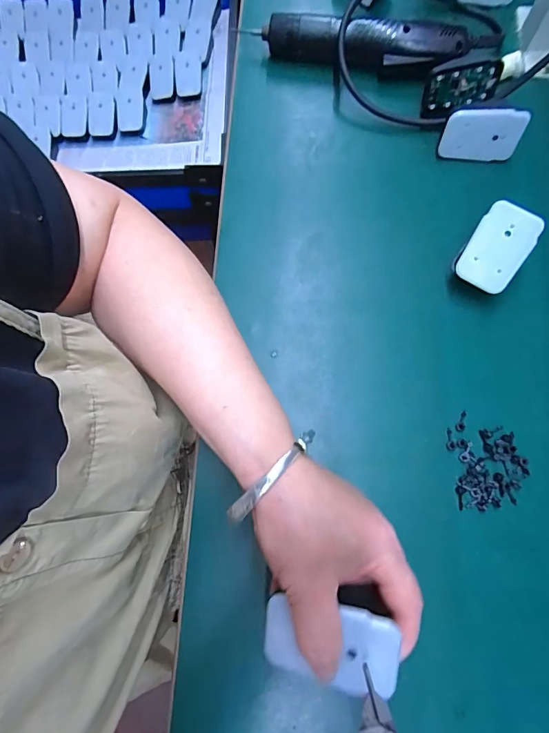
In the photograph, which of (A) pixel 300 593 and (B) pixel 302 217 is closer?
(A) pixel 300 593

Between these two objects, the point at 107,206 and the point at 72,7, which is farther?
the point at 72,7

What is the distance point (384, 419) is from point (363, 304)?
10.2 cm

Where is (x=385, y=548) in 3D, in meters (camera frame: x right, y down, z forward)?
(0.057, 0.093, 0.200)

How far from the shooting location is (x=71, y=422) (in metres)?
0.171

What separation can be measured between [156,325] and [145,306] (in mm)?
14

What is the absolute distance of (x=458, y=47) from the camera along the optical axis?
0.371 m

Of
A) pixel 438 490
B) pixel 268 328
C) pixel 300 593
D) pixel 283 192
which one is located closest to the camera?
pixel 300 593

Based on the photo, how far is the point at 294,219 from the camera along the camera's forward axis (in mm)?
371

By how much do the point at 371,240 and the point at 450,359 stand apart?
0.130m

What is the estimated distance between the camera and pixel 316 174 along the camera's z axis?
1.274 ft

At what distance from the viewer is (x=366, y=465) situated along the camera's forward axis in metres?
0.309

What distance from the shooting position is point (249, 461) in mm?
200

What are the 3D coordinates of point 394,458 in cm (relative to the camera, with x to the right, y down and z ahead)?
(9.5, 7.3, 30.9)

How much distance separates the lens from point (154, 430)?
0.738 feet

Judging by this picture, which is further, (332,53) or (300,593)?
(332,53)

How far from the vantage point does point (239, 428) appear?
0.203 m

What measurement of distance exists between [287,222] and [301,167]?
0.068 m

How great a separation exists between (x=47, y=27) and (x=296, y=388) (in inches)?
34.05

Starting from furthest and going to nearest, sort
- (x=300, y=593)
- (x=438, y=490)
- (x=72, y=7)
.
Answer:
1. (x=72, y=7)
2. (x=438, y=490)
3. (x=300, y=593)

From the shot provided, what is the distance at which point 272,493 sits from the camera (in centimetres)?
19.4

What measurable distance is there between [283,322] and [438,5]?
397mm

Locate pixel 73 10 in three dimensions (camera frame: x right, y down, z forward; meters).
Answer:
(-0.358, -0.633, 0.695)
